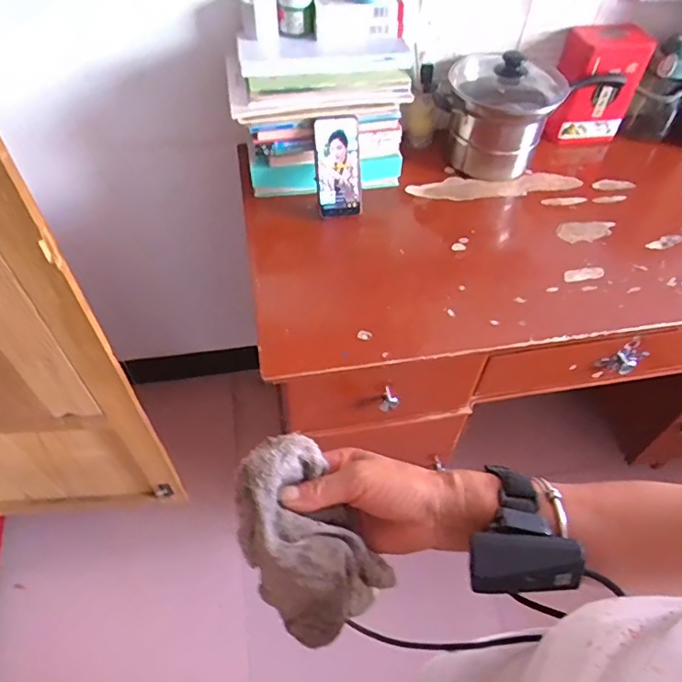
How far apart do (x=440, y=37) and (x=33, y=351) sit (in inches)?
35.04

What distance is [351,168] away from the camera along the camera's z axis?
2.989 ft

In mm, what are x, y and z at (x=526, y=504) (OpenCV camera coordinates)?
(130, 115, 367)

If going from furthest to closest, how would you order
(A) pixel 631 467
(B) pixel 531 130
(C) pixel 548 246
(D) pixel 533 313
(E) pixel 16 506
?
(A) pixel 631 467 → (E) pixel 16 506 → (C) pixel 548 246 → (B) pixel 531 130 → (D) pixel 533 313

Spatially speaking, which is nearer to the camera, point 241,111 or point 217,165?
point 241,111

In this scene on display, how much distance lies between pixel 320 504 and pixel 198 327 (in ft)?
4.149

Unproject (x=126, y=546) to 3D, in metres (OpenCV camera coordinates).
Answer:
(-0.584, 0.560, 1.436)

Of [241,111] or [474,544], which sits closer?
[474,544]

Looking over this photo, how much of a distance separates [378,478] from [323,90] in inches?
27.07

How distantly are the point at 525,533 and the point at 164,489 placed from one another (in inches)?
38.76

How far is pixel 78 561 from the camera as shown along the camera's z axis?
138.0cm

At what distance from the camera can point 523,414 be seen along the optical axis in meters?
1.432

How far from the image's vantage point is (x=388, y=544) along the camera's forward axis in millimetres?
393

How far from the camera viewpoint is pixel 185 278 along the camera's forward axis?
146.1 centimetres

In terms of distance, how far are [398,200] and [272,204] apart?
0.781 feet

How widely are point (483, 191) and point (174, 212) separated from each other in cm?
76.9

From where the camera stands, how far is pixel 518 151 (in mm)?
970

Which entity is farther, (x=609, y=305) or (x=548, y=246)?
(x=548, y=246)

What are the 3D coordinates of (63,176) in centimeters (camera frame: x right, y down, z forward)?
(-63.6, -37.6, 122.0)

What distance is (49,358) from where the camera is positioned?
78.2cm

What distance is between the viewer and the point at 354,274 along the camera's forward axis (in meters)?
1.059

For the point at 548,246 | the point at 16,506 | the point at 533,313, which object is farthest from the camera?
the point at 16,506

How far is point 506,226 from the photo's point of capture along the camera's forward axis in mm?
1079
